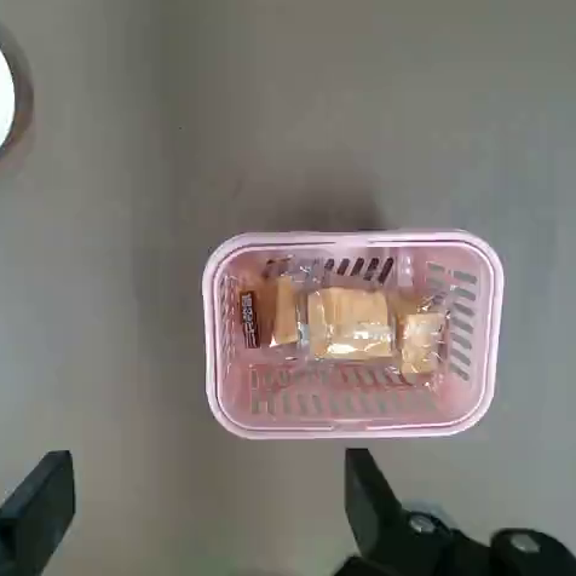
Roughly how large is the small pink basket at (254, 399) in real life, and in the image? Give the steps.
Real size ≈ 26.3 cm
Opposite edges: (205, 337), (497, 332)
Apparent size = √((497 − 205)² + (337 − 332)²) = 292 px
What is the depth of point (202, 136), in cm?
54.8
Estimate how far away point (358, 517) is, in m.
0.123
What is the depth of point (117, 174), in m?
0.560
